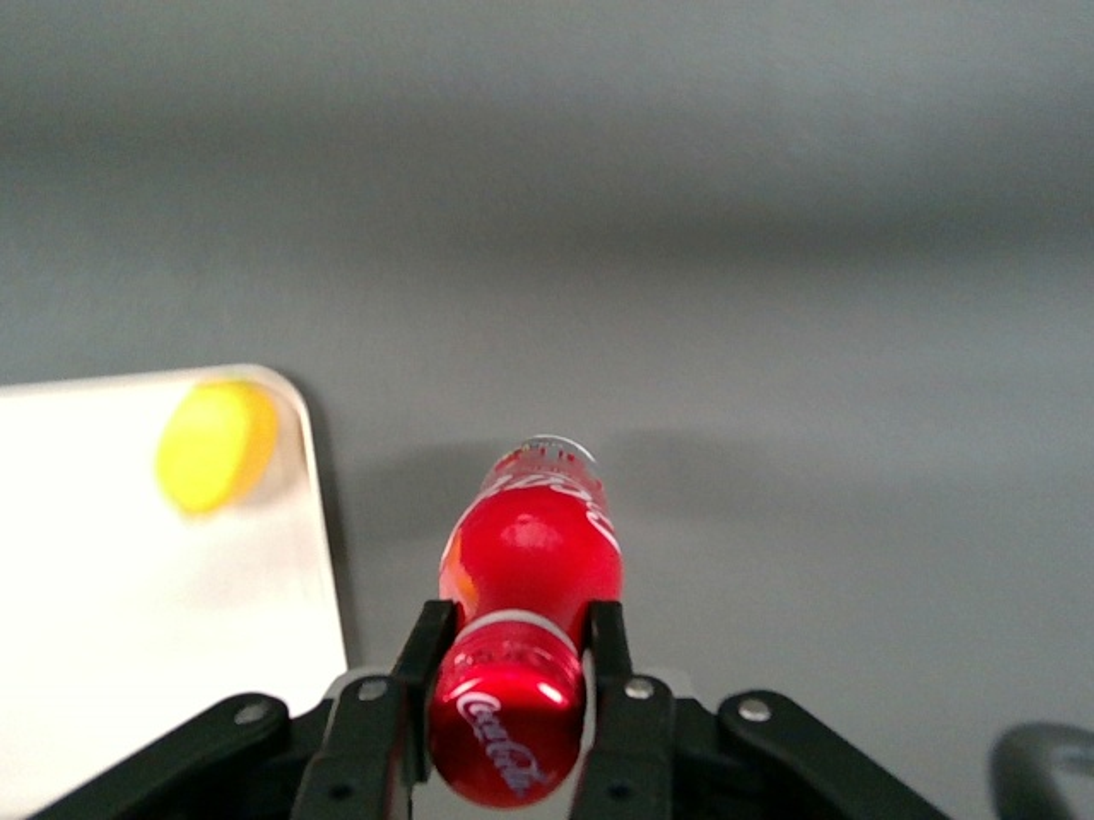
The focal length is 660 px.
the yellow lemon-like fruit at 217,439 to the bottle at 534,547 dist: 9.7 inches.
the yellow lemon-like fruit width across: 2.2 inches.
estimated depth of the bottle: 6.1 inches.
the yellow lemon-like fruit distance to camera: 13.2 inches.
